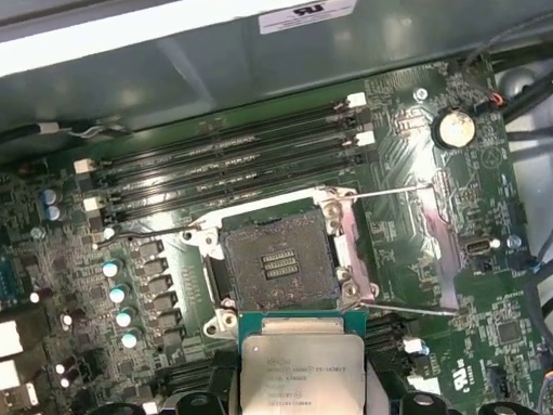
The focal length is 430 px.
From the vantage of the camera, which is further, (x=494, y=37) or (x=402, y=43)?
(x=494, y=37)

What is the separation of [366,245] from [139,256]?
13.0 cm

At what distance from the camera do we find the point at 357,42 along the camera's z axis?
0.577 ft

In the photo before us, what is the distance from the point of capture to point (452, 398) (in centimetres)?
25.4

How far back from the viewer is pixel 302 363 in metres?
0.143

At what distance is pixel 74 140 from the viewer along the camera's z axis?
0.229 m

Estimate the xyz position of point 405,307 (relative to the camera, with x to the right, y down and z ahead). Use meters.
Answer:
(0.075, 0.058, 0.250)

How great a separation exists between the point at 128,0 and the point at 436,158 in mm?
198

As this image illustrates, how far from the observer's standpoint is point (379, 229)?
24.7 cm

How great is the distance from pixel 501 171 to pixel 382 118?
0.076 meters

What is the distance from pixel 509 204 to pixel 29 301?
28.1cm

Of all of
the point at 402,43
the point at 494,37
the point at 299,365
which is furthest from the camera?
the point at 494,37

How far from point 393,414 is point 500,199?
0.180m

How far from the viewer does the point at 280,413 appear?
144 millimetres

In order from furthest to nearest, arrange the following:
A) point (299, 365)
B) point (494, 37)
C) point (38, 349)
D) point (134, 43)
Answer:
point (38, 349), point (494, 37), point (299, 365), point (134, 43)

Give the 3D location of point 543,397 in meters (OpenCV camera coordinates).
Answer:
(0.161, 0.114, 0.255)

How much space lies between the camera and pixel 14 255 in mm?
244

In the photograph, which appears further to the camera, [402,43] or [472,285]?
[472,285]

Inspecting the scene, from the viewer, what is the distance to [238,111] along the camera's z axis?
240 millimetres

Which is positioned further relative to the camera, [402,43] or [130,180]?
[130,180]

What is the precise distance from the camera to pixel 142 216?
0.798 ft

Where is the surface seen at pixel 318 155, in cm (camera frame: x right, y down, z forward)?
(2.4, -2.9, 24.1)

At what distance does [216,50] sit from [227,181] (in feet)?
0.353
